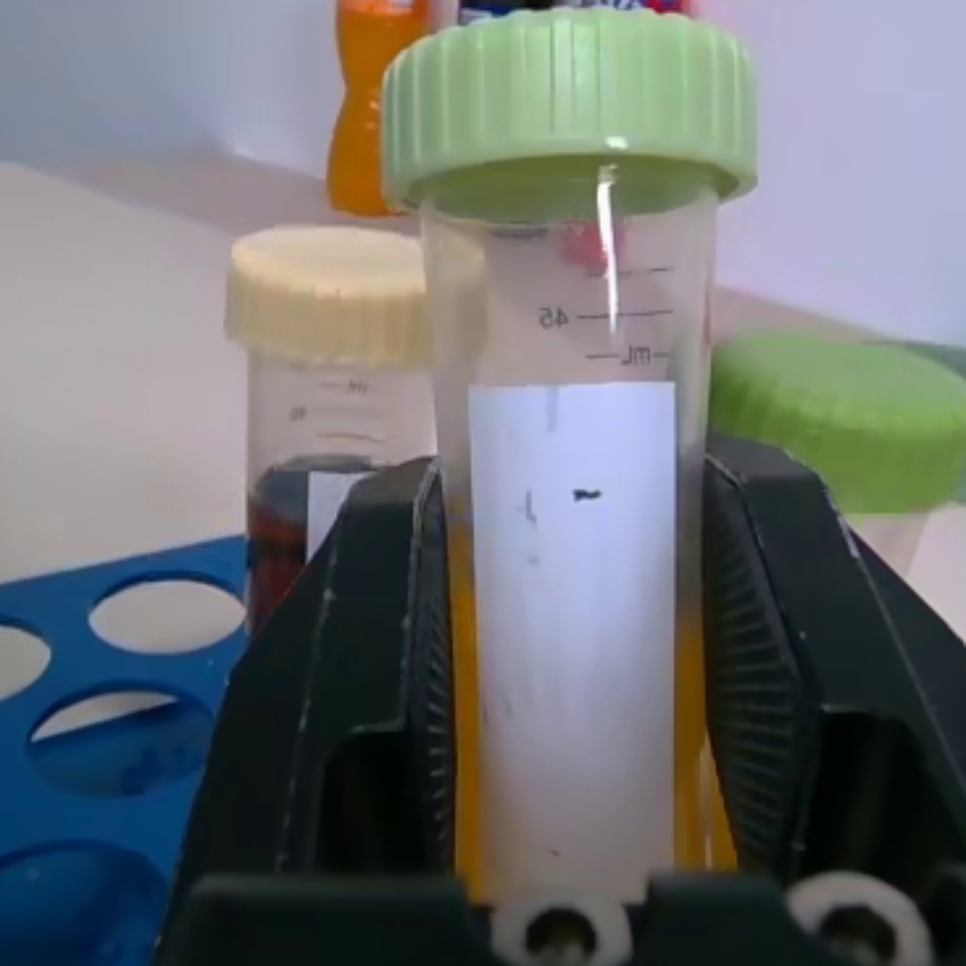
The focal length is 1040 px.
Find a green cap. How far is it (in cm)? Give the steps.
Position in the image: (617, 88)
Edge pixels: (386, 109), (757, 99)
Apparent span = √((757 - 386)² + (109 - 99)²) = 371 px
True span ≈ 3.1 cm
Depth = focal length × true span / apparent span = 1040 × 3.1 / 371 = 8.7 cm
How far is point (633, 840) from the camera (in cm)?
8.7
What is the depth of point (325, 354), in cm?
14.2
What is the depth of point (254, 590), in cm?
16.5
